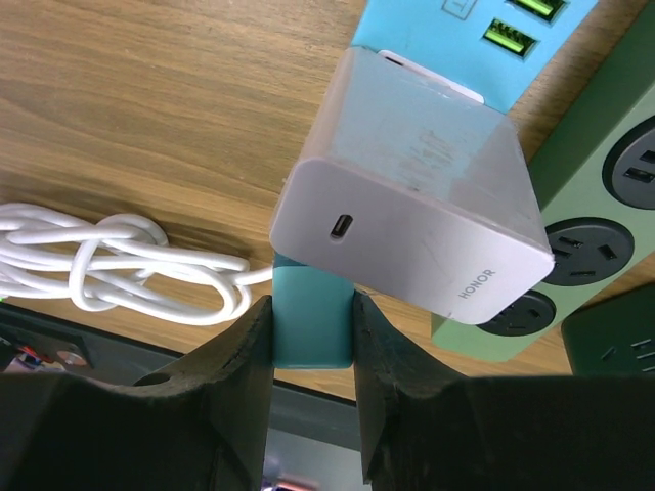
distance camera to the spot at pixel [3, 232] ... 22.0 centimetres.
the spot at pixel [436, 228] depth value ... 8.1 centimetres.
nearest to cam (the spot at pixel [576, 148]|the spot at pixel [380, 370]) ... The spot at pixel [380, 370].
true distance the spot at pixel [3, 232] to the spot at pixel [179, 76] ... 14.8 centimetres.
sensor-to-spot at pixel [116, 88] distance ... 16.9 centimetres.
measured depth of the spot at pixel [179, 76] ... 15.9 centimetres.
the spot at pixel [87, 281] distance from lens ... 24.0 centimetres.
estimated 3D distance, the spot at pixel [87, 281] to the spot at pixel [576, 148] ... 25.6 centimetres.
